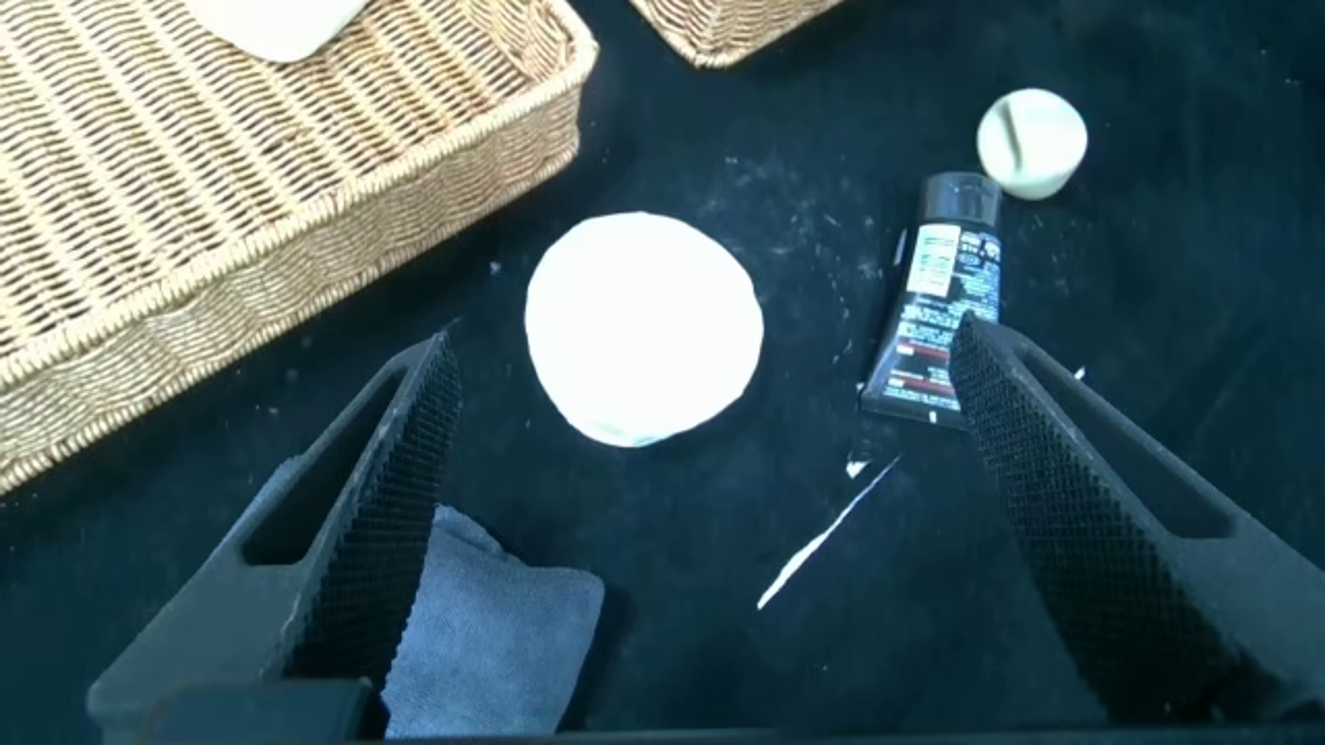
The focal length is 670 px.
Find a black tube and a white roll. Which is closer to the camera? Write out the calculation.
Black tube: pixel (955, 249), depth ≈ 33.4 cm
White roll: pixel (642, 311), depth ≈ 29.0 cm
Depths: 29.0 < 33.4
Answer: white roll
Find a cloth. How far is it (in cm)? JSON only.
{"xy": [504, 617], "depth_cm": 23.3}
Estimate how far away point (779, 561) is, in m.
0.30
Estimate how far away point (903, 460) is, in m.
0.33
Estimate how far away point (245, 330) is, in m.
0.27
